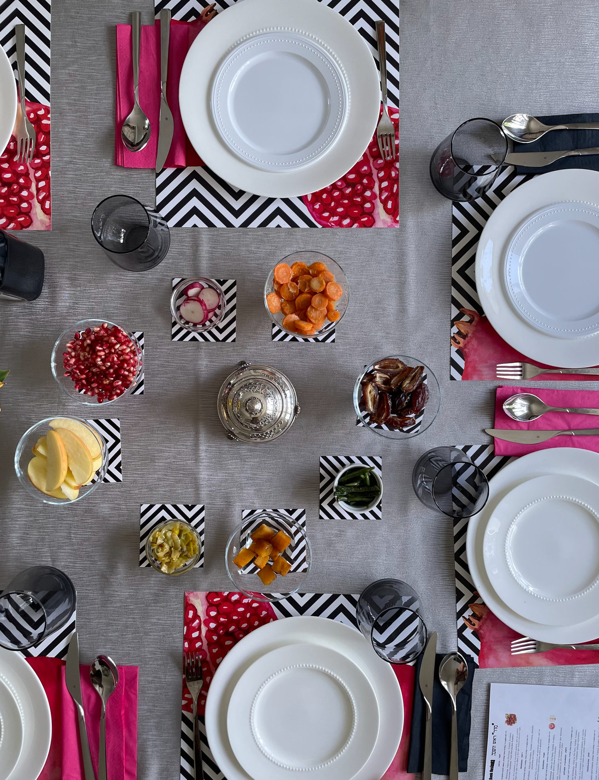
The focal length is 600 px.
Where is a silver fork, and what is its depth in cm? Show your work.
Pixel: (24, 122)
Endpoints: (19, 24), (26, 161)
Apparent span = √((26 - 19)² + (161 - 24)²) = 137 px
True span ≈ 19.2 cm
Depth = focal length × true span / apparent span = 600 × 19.2 / 137 = 84.1 cm
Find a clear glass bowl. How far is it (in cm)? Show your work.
Pixel: (29, 454)
Endpoints: (15, 452), (105, 470)
Apparent span = √((105 - 15)² + (470 - 452)²) = 92 px
True span ≈ 12.3 cm
Depth = focal length × true span / apparent span = 600 × 12.3 / 92 = 80.2 cm
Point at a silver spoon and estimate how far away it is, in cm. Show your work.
Pixel: (137, 117)
Endpoints: (135, 150), (137, 11)
Apparent span = √((137 - 135)² + (150 - 11)²) = 139 px
True span ≈ 19.3 cm
Depth = focal length × true span / apparent span = 600 × 19.3 / 139 = 83.3 cm
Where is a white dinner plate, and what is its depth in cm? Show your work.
Pixel: (279, 101)
Endpoints: (275, 170), (282, 32)
Apparent span = √((282 - 275)² + (170 - 32)²) = 138 px
True span ≈ 18.7 cm
Depth = focal length × true span / apparent span = 600 × 18.7 / 138 = 81.3 cm
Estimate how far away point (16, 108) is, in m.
0.817
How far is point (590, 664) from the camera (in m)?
0.858
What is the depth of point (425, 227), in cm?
85.0
